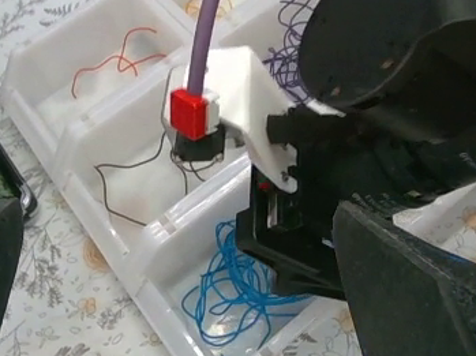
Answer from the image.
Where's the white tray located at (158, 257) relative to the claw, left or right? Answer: left
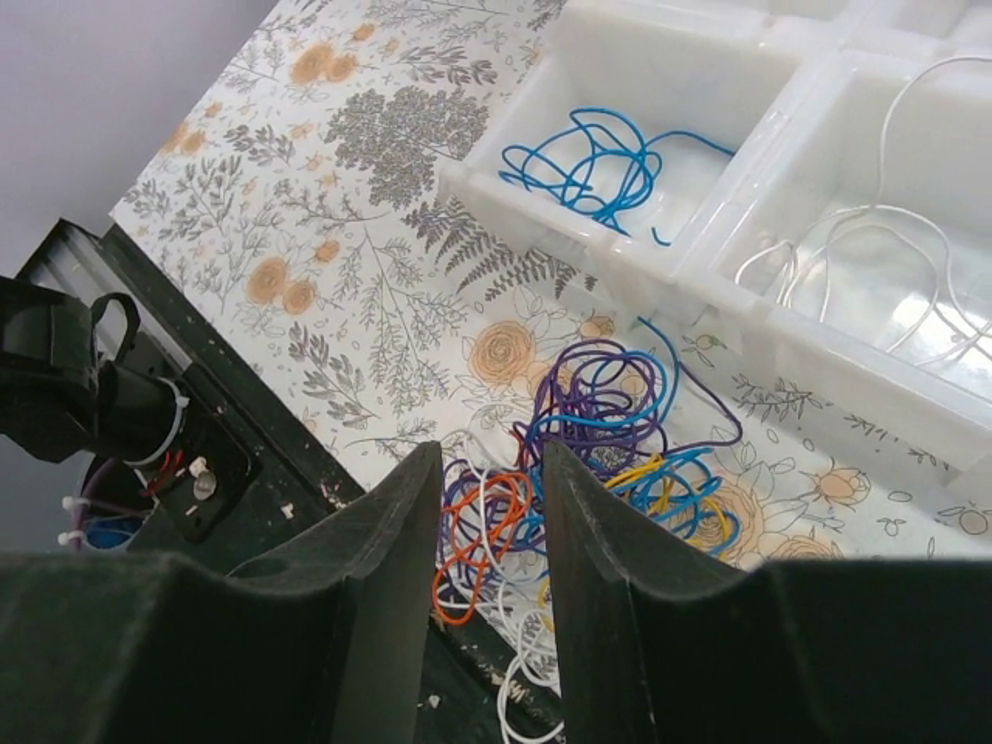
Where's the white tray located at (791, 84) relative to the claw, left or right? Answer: right
